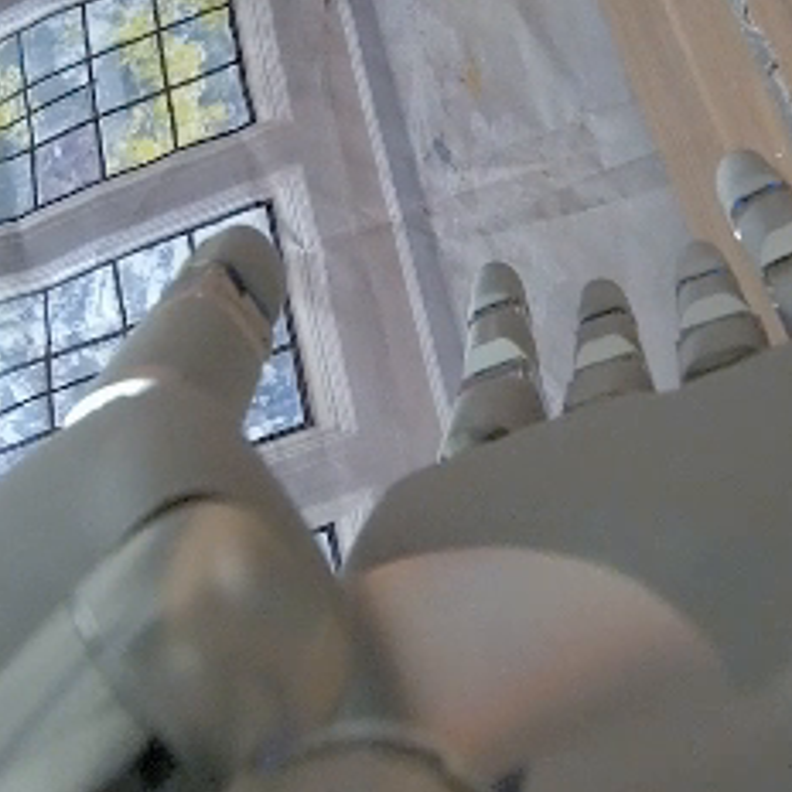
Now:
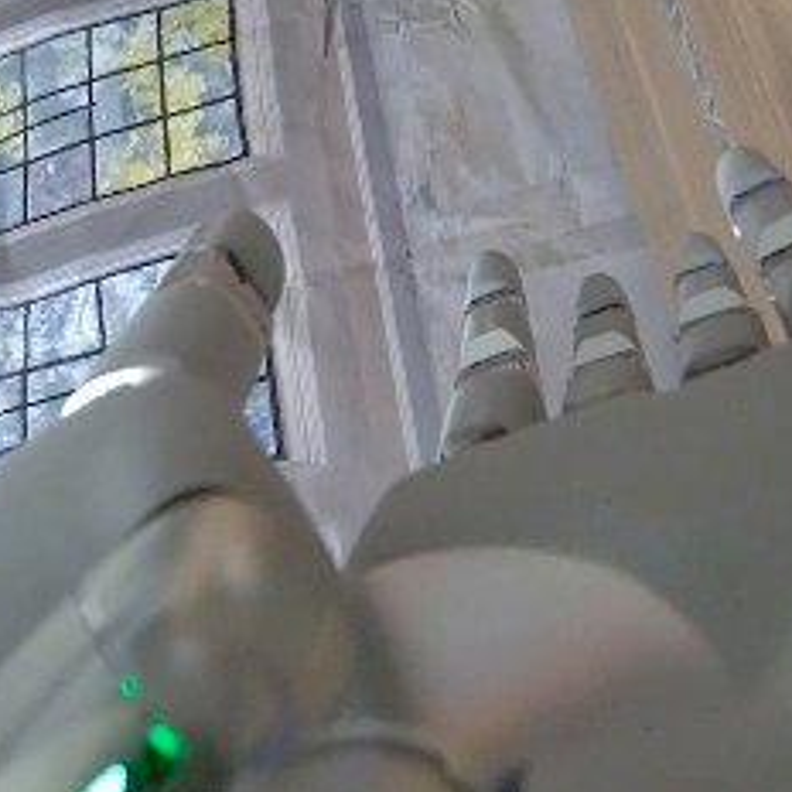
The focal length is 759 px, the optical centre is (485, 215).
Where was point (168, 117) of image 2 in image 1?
[171, 90]
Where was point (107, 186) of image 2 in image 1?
[115, 165]
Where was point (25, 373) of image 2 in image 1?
[49, 359]
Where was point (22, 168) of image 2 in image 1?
[28, 154]
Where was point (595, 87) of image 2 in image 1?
[610, 22]
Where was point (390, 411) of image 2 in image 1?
[418, 371]
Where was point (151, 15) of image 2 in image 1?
out of view
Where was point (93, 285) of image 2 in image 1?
[110, 266]
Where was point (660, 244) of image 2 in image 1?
[687, 183]
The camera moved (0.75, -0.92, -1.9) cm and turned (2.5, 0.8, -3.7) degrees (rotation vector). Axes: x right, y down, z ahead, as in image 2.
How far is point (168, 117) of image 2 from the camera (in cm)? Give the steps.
Match in image 1: (171, 90)
Lens distortion: small, but non-square pixels can throw off triangulation
Estimated depth ≈ 65.5 cm
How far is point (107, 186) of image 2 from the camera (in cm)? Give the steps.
Match in image 1: (115, 165)
Lens distortion: small
With the camera's turn undone = (115, 165) rotated by (-2.5, -0.8, 3.7) degrees = (106, 174)
Parallax in y = 174 - 186 = -12 px
Pixels from centre = 174 - 215 = -41 px
Depth = (focal length · move down - pixels from centre · move ahead) / parallax = (759 · (-0.92) - (-41) · (-1.9)) / (-12) = (-698.28 - 77.9) / (-12) = -776.18 / (-12) = 64.7 cm
